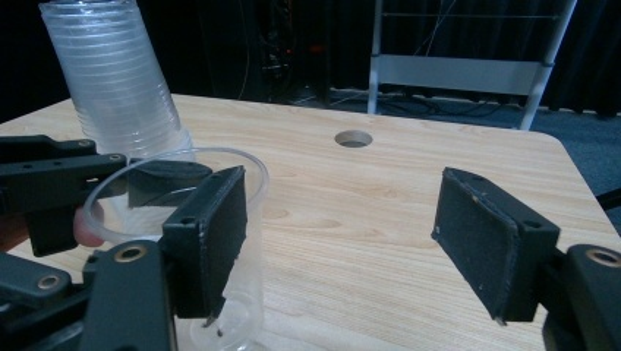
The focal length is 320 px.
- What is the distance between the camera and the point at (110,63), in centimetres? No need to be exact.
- 18 centimetres
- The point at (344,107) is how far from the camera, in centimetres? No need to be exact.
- 201 centimetres
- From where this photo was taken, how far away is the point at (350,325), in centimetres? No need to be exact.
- 21 centimetres
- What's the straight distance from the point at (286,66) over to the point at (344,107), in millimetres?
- 439 millimetres
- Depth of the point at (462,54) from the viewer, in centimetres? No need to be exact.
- 185 centimetres
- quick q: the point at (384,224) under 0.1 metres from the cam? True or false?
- false
